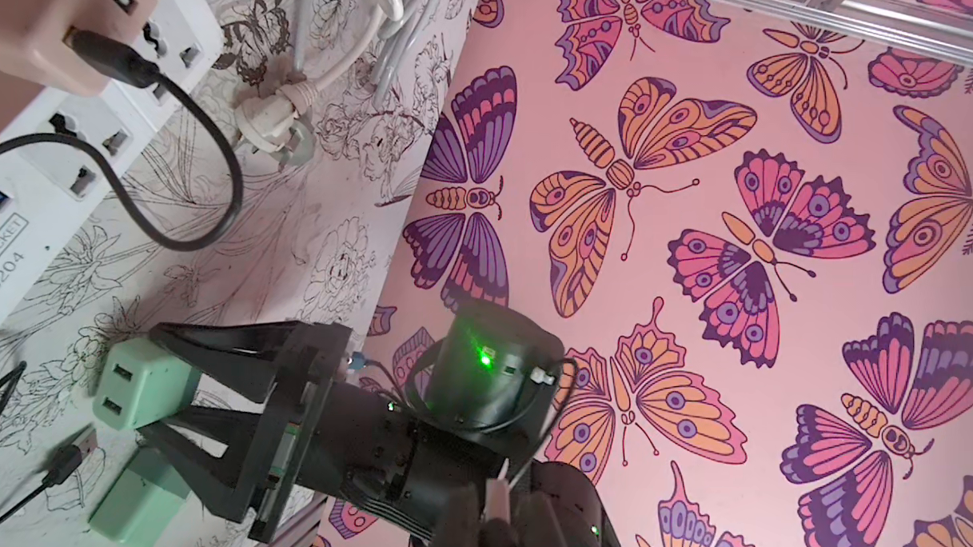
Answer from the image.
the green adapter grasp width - 1.8 inches
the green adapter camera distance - 11.1 inches
